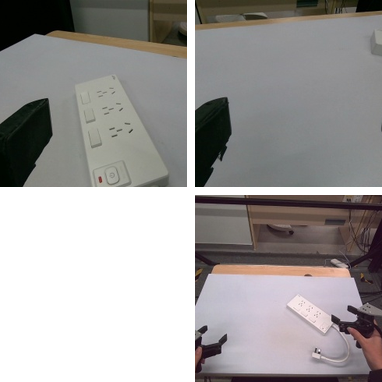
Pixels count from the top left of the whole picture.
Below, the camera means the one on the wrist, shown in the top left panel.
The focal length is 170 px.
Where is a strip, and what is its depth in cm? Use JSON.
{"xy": [114, 132], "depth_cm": 23.4}
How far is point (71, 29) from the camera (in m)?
1.82
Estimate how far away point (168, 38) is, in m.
1.86
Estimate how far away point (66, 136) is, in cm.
26.9
